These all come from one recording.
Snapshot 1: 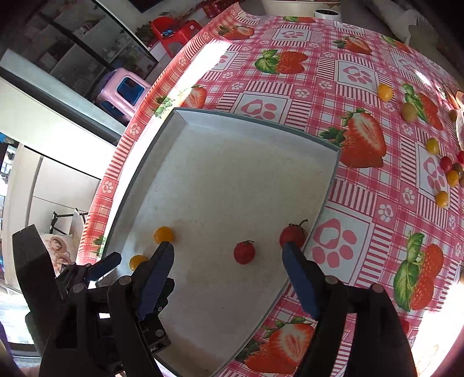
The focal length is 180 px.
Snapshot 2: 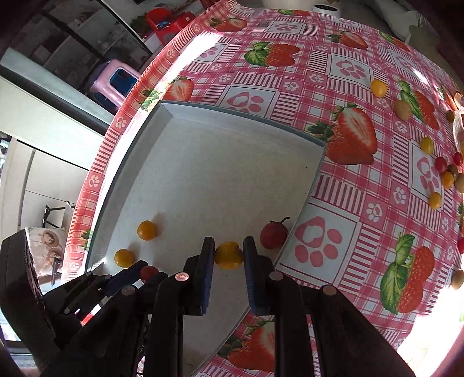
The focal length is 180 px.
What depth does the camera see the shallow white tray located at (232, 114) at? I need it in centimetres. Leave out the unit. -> 16.2
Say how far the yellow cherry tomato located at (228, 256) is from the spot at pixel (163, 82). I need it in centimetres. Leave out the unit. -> 27.4
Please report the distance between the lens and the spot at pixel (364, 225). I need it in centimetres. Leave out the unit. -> 12.8
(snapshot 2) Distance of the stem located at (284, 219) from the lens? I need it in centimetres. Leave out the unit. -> 15.2
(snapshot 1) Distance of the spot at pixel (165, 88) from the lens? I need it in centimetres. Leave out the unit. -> 23.4
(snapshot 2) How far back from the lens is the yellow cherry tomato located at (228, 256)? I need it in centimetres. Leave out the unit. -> 12.0
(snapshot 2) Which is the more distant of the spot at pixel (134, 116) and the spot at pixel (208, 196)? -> spot at pixel (134, 116)
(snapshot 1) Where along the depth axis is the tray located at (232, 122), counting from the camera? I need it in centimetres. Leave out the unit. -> 18.4
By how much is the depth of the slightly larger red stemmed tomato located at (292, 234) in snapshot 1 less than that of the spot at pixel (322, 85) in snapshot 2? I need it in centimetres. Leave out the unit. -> 3.0
